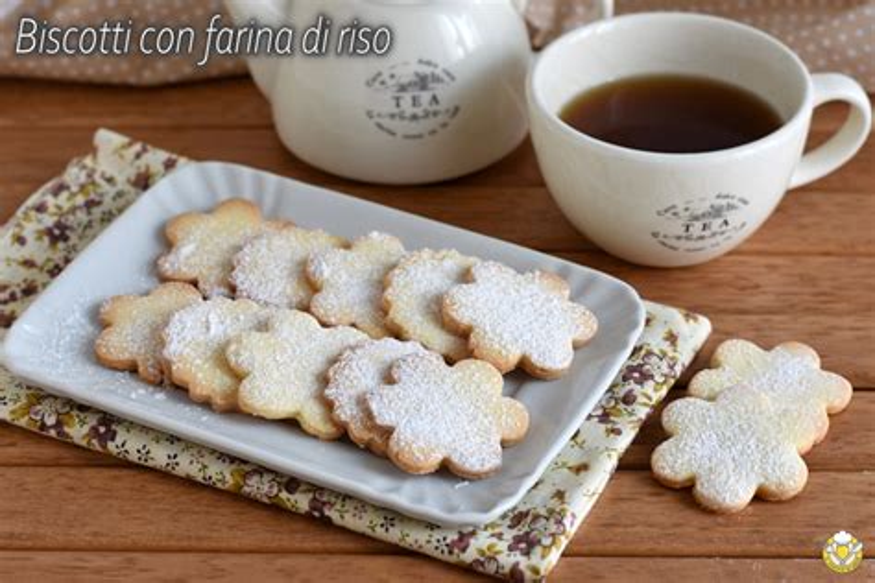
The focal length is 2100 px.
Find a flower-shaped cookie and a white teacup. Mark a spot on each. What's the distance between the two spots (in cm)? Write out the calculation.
Flower-shaped cookie: pixel (447, 416), depth ≈ 68.3 cm
White teacup: pixel (683, 183), depth ≈ 73.6 cm
Gap in the image plane ≈ 11.4 cm
Depth gap = 73.6 - 68.3 = 5.3 cm
Total distance = √(gap in the image plane² + depth gap²) = √(11.4² + 5.3²) = 12.6 cm
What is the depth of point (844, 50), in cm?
87.7
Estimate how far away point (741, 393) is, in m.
0.706
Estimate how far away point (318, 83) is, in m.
0.803
